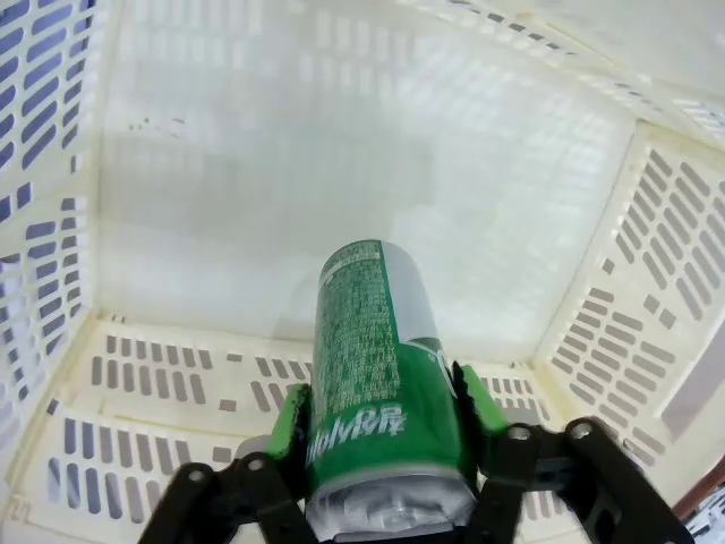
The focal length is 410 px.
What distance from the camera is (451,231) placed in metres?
0.273

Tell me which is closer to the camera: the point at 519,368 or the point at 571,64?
the point at 571,64

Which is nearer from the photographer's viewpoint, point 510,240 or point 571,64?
point 571,64

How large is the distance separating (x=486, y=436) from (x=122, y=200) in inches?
9.42

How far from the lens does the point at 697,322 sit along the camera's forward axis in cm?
19.5

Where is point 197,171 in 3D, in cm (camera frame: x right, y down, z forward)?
(-10.0, -6.4, 22.6)

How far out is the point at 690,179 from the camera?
0.207 m

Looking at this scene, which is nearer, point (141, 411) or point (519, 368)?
point (141, 411)

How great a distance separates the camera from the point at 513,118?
239 millimetres

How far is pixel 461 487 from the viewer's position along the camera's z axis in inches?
3.80

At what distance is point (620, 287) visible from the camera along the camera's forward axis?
0.867ft

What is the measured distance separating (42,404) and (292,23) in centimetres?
25.1

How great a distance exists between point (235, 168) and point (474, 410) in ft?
0.619

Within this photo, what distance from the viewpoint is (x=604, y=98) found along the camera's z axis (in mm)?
236

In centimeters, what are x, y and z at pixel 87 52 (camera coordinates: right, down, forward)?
(-14.6, -11.8, 15.6)

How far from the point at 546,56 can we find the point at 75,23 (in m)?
0.252

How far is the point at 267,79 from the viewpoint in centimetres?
20.7
